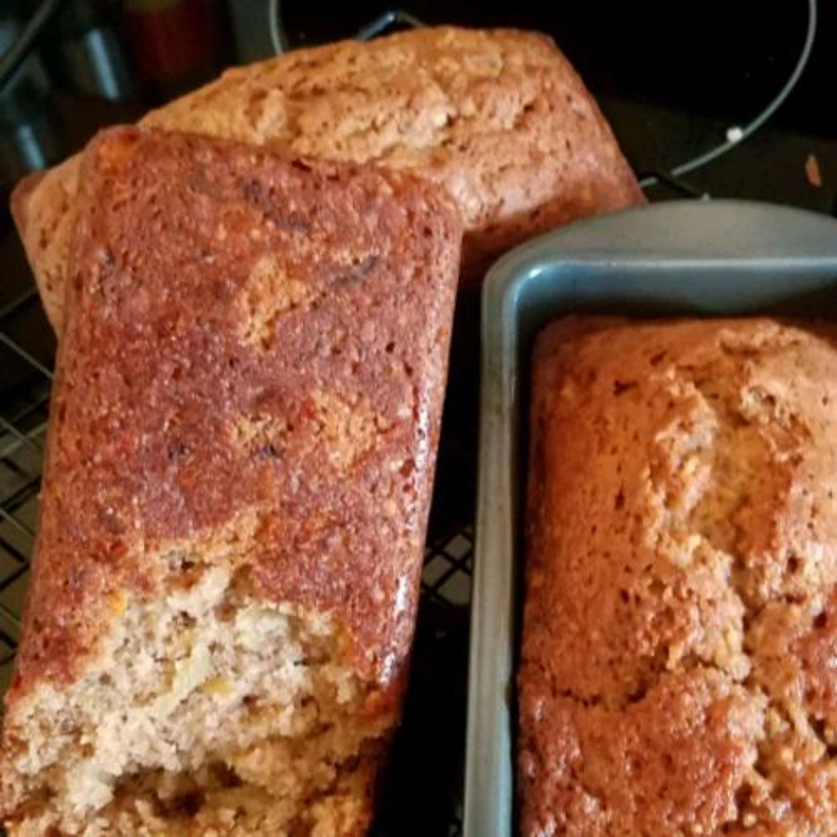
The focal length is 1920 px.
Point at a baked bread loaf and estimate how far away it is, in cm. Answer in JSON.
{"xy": [399, 123], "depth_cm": 65.4}
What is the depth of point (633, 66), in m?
0.83
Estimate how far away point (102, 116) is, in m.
0.83
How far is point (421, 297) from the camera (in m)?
0.60
